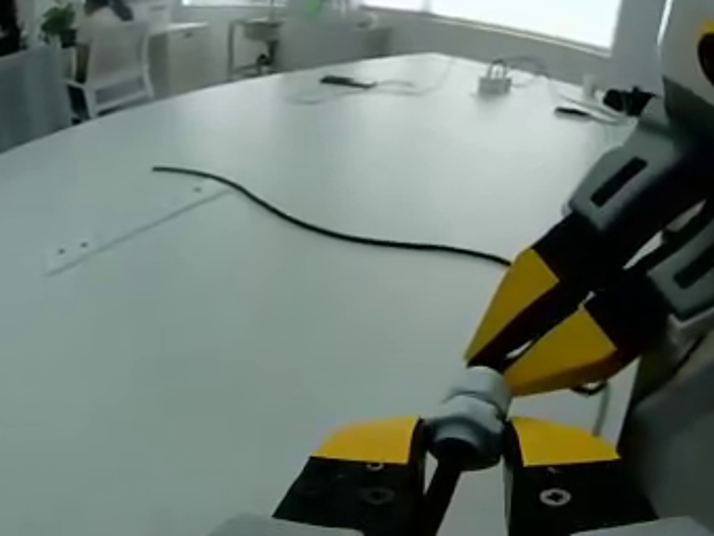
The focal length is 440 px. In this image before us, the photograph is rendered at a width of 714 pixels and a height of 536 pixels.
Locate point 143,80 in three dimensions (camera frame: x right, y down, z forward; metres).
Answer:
(-1.519, -1.181, 2.578)

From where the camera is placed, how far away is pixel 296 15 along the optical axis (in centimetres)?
313.7

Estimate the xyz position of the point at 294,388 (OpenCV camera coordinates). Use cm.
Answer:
(-5.4, 9.8, 35.3)

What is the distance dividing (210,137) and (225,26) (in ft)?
10.816

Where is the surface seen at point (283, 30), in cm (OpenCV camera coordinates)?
(-32.4, -89.2, 152.7)

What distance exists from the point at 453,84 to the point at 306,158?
2.857ft

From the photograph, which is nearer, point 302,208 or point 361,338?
point 361,338

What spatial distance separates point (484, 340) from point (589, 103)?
156.6 centimetres

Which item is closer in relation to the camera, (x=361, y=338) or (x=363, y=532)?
(x=363, y=532)

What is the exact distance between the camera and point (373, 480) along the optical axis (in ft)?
0.281

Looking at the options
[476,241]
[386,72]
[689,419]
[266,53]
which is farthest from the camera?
[266,53]

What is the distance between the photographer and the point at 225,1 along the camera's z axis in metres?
3.700

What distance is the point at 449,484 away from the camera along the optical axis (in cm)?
10.5

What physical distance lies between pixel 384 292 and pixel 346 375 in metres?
0.120

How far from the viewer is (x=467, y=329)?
413 mm

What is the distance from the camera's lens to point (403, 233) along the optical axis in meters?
0.559

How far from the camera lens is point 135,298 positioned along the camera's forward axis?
43.2cm

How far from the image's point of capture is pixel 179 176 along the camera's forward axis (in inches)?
26.73

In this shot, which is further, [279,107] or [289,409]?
[279,107]

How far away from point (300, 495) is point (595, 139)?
1163 mm

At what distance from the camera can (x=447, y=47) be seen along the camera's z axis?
2.509m

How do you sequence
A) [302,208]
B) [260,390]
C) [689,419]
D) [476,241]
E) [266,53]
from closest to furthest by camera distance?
[689,419]
[260,390]
[476,241]
[302,208]
[266,53]

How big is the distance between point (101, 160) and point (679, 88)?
0.877m
